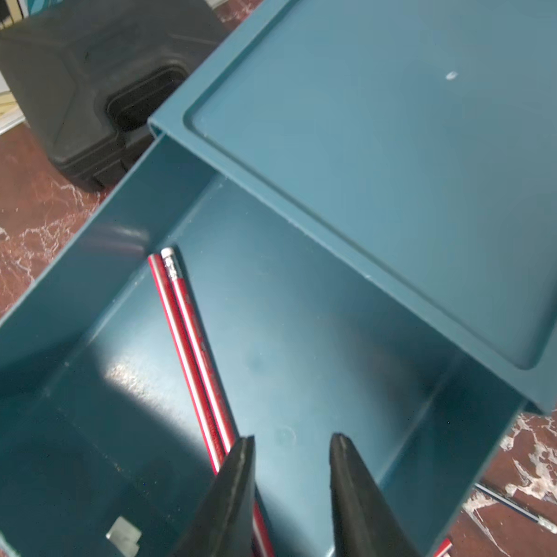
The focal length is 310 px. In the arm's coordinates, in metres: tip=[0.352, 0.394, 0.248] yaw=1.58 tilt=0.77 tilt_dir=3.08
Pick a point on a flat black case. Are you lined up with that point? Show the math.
Flat black case: pixel (94, 71)
Going straight down, the gripper lands at: (282, 419)
Offset right in the picture ~ -0.201 m
Offset up in the picture ~ 0.306 m
Picture right, in the arm's axes = (cos(yaw), sin(yaw)) = (cos(1.58), sin(1.58)) = (-0.009, 1.000)
Picture up, in the arm's axes = (-sin(yaw), cos(yaw)) = (-1.000, -0.009)
Move = offset right * picture right + offset up * picture up = -0.201 * (-0.009, 1.000) + 0.306 * (-1.000, -0.009) = (-0.304, -0.204) m
New position = tip + move = (0.352, 0.394) + (-0.304, -0.204) = (0.048, 0.190) m
Distance to move = sqrt((-0.304)**2 + (-0.204)**2) = 0.366 m
Lined up (within 0.02 m)? 0.366 >= 0.02, so no
